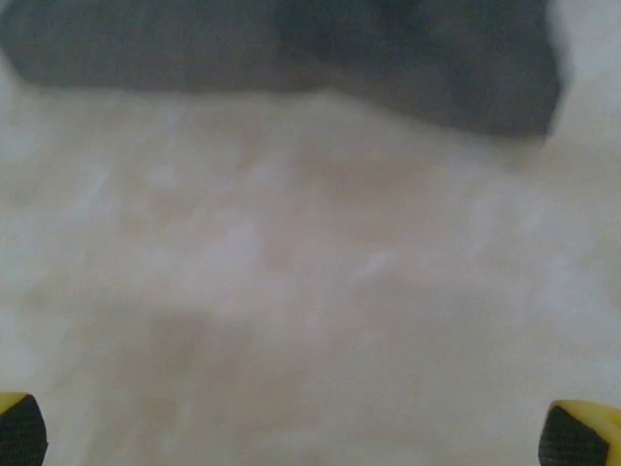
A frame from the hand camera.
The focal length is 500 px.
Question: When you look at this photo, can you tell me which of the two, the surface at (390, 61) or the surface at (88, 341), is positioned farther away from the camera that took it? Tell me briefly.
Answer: The more distant is the surface at (390, 61).

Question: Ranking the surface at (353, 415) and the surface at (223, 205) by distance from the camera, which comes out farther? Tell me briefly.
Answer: The surface at (223, 205) is the farther one.

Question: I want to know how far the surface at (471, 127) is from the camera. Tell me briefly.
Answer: 19.8 cm, roughly.

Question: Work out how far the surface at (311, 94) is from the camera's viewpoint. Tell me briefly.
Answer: Depth: 22.9 cm.

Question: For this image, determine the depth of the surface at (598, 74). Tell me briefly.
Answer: Looks like 23.0 cm.

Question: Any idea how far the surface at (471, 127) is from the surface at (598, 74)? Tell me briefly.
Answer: It's about 8.0 cm.

